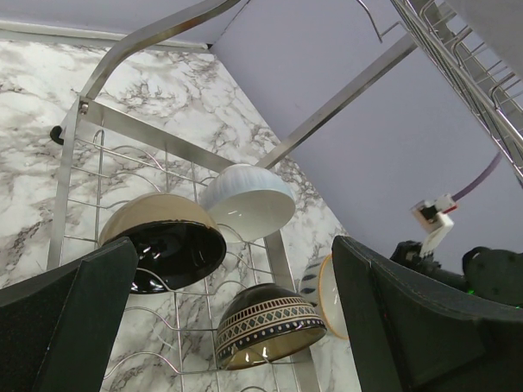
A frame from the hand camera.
Q: Need the left-right offset of the dark patterned bowl at (268, 326) wrt the fingertips. Use cm.
A: Relative to the jaws, the side-to-side position of the dark patterned bowl at (268, 326) is 2.3 cm right.
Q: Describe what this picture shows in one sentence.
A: Several bowls rest tilted in a metal dish rack on a marble-patterned surface, with dark gripper fingers reaching in from the bottom of the view.
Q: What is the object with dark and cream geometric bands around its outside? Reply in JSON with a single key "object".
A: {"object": "bowl"}
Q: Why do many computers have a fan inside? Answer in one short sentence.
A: The fan moves air to keep the parts from overheating.
